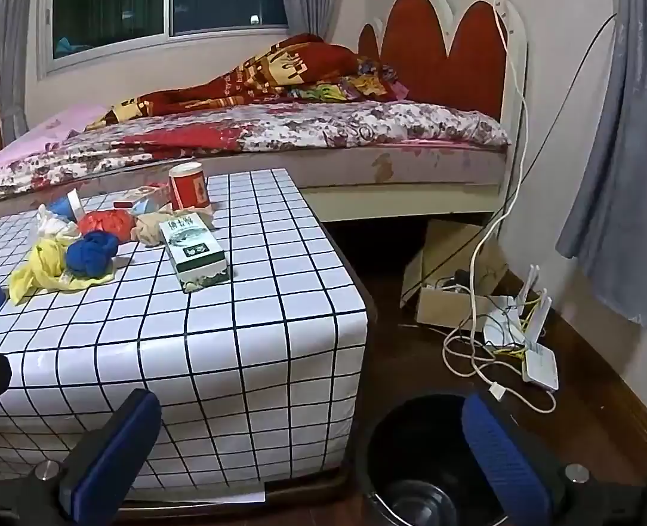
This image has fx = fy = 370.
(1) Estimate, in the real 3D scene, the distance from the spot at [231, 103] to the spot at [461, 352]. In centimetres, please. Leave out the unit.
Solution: 135.6
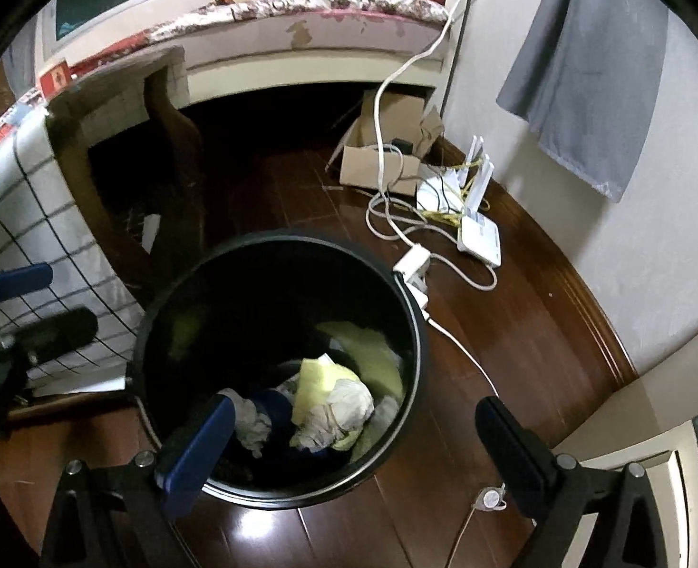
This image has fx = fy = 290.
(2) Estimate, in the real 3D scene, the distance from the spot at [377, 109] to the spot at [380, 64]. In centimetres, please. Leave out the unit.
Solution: 41.3
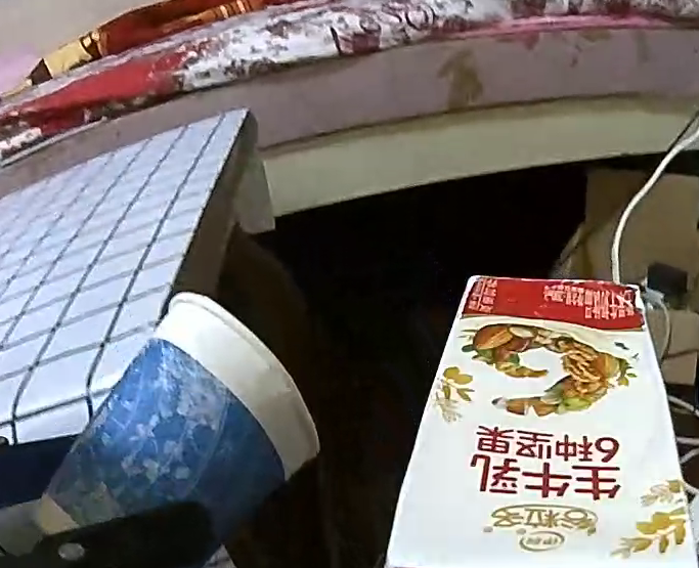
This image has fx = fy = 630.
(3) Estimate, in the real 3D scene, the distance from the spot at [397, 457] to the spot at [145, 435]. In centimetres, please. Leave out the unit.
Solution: 65.1
